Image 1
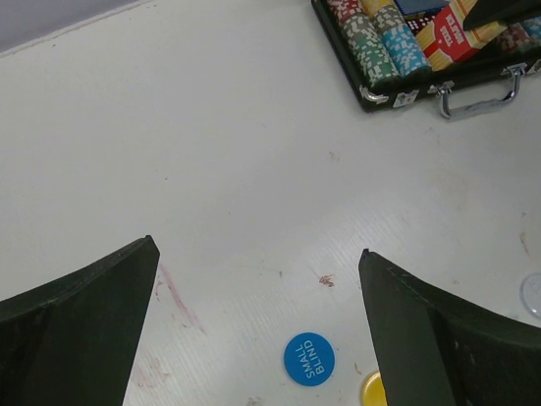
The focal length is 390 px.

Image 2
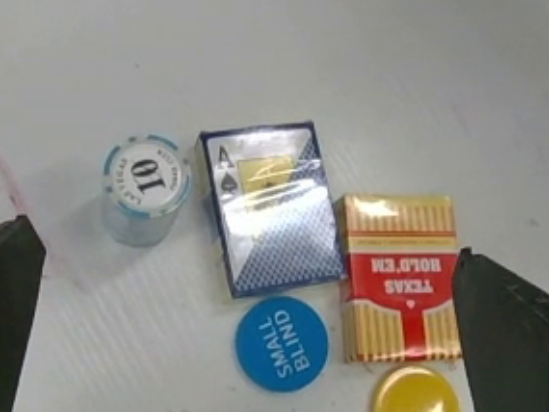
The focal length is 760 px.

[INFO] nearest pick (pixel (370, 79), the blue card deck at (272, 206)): blue card deck at (272, 206)
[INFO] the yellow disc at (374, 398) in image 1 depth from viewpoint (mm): 362
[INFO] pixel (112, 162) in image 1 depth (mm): 456
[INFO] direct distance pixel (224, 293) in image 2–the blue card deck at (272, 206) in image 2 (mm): 53
